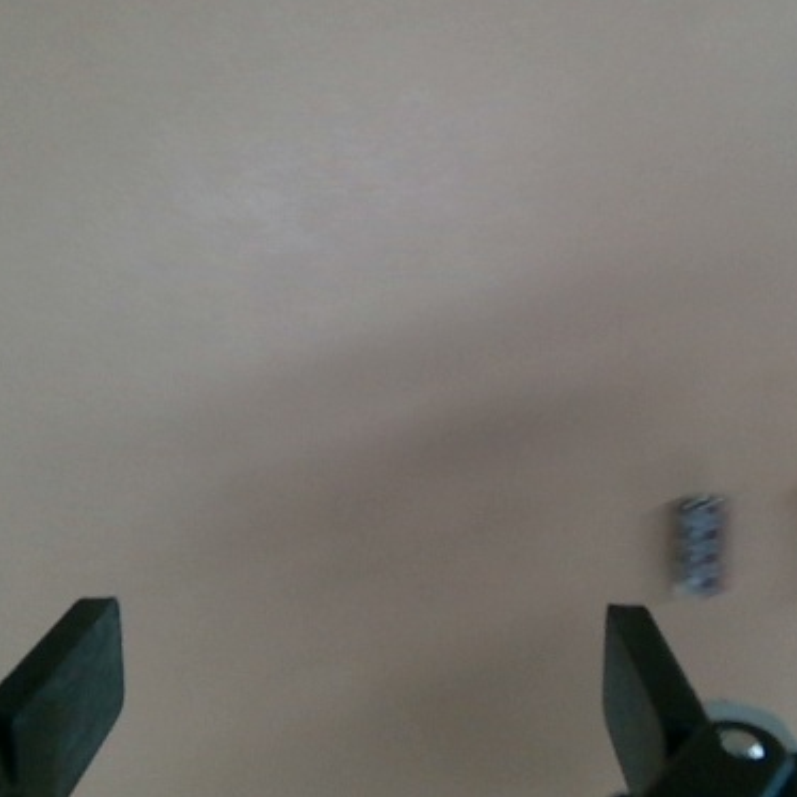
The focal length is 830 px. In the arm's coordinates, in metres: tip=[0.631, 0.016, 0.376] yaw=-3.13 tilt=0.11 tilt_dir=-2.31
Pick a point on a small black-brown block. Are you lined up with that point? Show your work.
Small black-brown block: at (702, 542)
Where the gripper would land: (362, 393)
Error right in the image ≈ 0.226 m
Error up in the image ≈ -0.103 m
Image right, in the arm's axes = (cos(yaw), sin(yaw)) = (cos(-3.13), sin(-3.13)) = (-1.000, -0.012)
Image up, in the arm's axes = (-sin(yaw), cos(yaw)) = (0.012, -1.000)
Move = error right × image right + error up × image up = 0.226 × (-1.000, -0.012) + (-0.103) × (0.012, -1.000) = (-0.227, 0.100) m
Target = tip + move = (0.631, 0.016) + (-0.227, 0.100) = (0.404, 0.116) m
Distance to move = √((-0.227)² + 0.100²) = 0.248 m
Lined up (within 0.02 m)? 0.248 ≥ 0.02, so no
